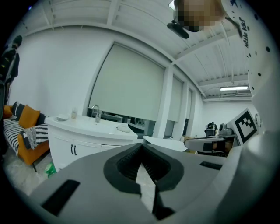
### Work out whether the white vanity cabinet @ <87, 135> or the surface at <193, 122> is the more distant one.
the surface at <193, 122>

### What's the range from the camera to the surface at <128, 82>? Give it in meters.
around 1.342 meters

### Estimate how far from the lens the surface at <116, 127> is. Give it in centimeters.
around 93.3 centimeters

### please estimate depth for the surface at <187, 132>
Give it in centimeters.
around 280.3 centimeters

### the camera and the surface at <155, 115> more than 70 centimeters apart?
yes

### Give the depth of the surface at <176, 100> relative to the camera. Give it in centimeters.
around 226.8 centimeters

